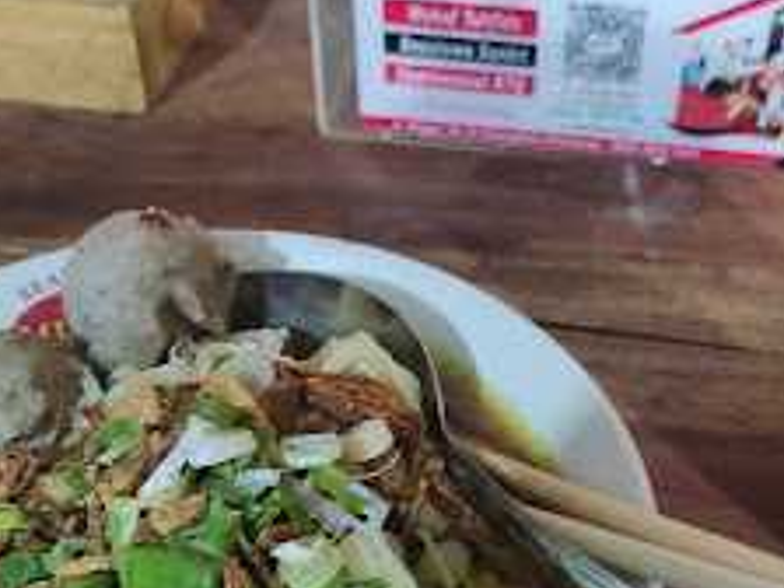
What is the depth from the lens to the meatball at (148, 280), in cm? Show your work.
Opposite edges: (61, 288), (234, 288)
Actual size across the view ≈ 3.6 cm
Size in pixels = 234 - 61 = 173 px
Focal length ≈ 1320 px
Depth = focal length · actual size / size in pixels = 1320 · 3.6 / 173 = 27.5 cm
